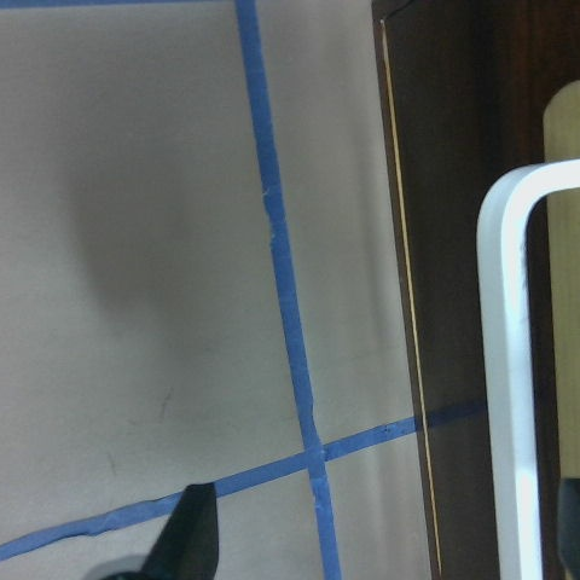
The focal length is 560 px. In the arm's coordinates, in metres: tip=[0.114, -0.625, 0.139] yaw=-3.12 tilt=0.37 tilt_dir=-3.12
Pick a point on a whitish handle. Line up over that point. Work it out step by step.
Whitish handle: at (511, 198)
Going straight down, the gripper lands at: (266, 373)
Gap right in the image ≈ 0.035 m
Gap up in the image ≈ 0.082 m
Image right, in the arm's axes = (cos(yaw), sin(yaw)) = (cos(-3.12), sin(-3.12)) = (-1.000, -0.022)
Image up, in the arm's axes = (-sin(yaw), cos(yaw)) = (0.022, -1.000)
Move = gap right · image right + gap up · image up = 0.035 · (-1.000, -0.022) + 0.082 · (0.022, -1.000) = (-0.033, -0.083) m
Goal = tip + move = (0.114, -0.625) + (-0.033, -0.083) = (0.081, -0.708) m
Length of the move = √((-0.033)² + (-0.083)²) = 0.089 m
Lined up already (within 0.02 m)? 0.089 ≥ 0.02, so no
